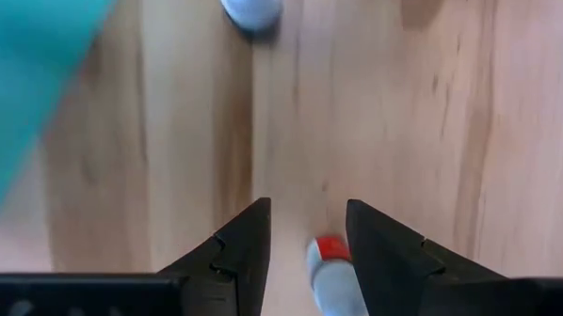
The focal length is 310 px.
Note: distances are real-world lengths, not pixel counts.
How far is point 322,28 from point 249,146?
0.06 m

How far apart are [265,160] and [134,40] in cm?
7.1

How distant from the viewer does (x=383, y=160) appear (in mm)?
128

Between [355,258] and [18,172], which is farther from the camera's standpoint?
[18,172]

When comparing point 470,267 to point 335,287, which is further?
point 335,287

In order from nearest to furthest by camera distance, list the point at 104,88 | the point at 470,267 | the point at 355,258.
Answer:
the point at 470,267
the point at 355,258
the point at 104,88

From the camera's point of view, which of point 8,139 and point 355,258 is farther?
point 8,139

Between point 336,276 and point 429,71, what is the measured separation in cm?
9.0

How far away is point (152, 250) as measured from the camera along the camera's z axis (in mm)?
133

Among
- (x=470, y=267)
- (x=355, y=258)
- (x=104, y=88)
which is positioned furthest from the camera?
(x=104, y=88)

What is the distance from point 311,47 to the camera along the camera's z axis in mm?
123

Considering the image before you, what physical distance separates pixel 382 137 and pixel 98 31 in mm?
123

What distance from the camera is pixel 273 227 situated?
5.19 inches

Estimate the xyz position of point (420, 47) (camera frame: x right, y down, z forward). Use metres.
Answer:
(0.056, -0.045, 0.123)

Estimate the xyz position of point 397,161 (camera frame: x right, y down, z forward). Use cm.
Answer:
(4.9, 0.1, 12.8)

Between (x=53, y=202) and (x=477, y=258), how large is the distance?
0.19m

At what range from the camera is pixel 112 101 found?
0.12m

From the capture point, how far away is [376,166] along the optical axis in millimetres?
129

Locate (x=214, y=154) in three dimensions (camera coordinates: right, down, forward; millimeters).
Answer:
(-28, -1, 128)

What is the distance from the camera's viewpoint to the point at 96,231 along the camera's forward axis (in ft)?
0.43

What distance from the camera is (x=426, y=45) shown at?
12.3cm

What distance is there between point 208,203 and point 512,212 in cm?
13.3

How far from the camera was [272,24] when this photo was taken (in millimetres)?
122
